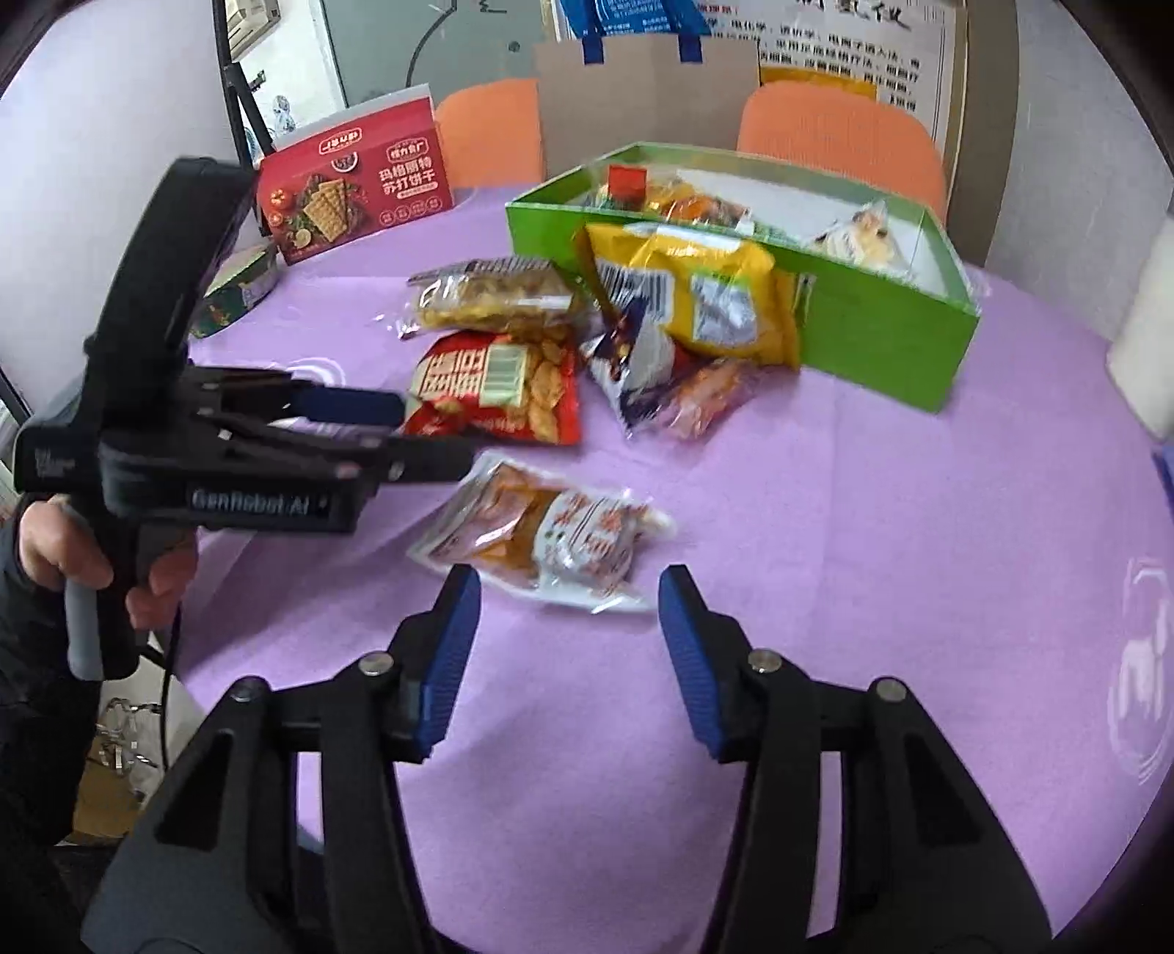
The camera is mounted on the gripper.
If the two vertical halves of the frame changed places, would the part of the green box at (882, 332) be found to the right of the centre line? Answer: no
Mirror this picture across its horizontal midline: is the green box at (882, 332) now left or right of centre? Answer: right
